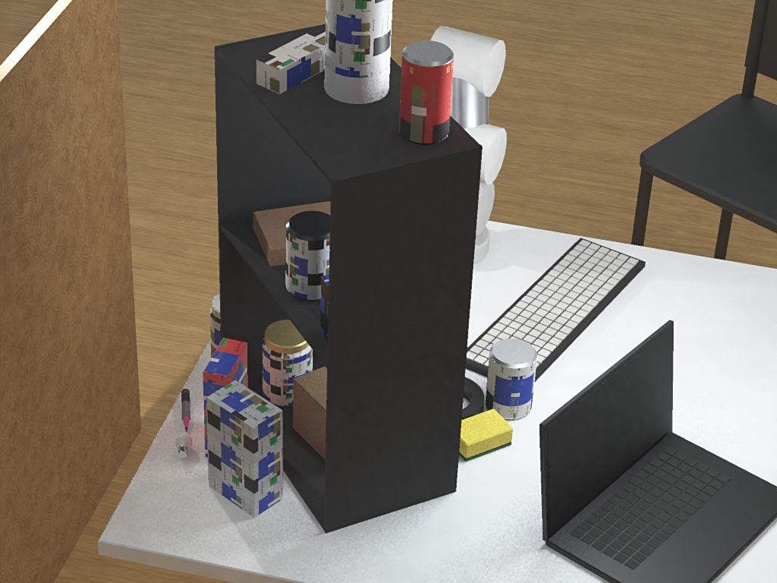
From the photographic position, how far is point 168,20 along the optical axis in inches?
211.42

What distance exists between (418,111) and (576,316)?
0.82 m

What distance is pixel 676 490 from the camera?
274.8cm

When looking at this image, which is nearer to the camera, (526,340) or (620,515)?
(620,515)

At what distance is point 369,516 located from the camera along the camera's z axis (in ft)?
8.82

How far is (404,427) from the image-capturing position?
261.9cm

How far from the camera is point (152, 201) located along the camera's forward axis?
4586mm

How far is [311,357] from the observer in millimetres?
2859

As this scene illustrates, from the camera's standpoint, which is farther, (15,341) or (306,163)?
(15,341)

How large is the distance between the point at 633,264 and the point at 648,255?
0.215 feet

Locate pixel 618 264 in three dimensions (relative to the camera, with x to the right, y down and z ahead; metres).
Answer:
(0.402, -0.047, 3.219)

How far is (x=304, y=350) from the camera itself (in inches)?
111.60

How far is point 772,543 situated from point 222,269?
91.5 centimetres

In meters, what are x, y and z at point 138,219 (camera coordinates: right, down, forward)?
(-0.614, -0.176, 4.518)

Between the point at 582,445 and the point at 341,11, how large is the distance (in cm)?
72.5

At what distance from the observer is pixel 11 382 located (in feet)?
10.21

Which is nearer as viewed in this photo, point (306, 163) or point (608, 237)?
point (306, 163)

